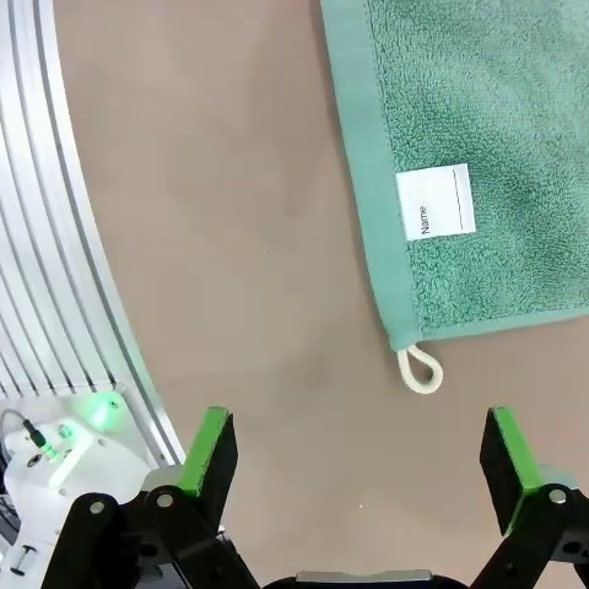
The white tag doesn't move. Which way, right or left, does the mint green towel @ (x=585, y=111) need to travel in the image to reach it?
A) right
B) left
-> B
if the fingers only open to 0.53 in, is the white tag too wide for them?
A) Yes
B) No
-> A
